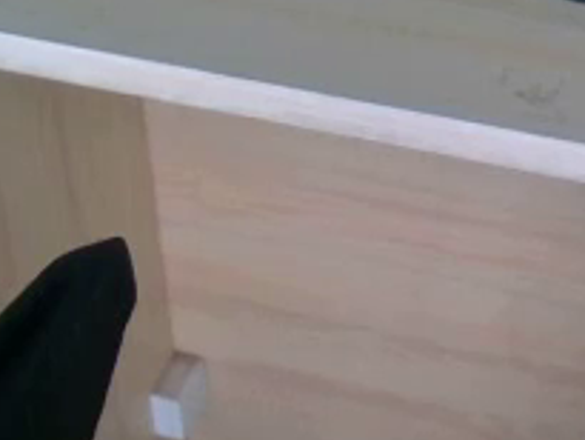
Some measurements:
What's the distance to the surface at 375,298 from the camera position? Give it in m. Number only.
1.036
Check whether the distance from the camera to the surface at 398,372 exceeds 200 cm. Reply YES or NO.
NO.
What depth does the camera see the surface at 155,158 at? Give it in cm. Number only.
100.5
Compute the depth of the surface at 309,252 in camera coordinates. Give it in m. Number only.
1.022
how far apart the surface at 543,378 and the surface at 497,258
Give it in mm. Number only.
178
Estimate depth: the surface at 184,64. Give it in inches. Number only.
16.0
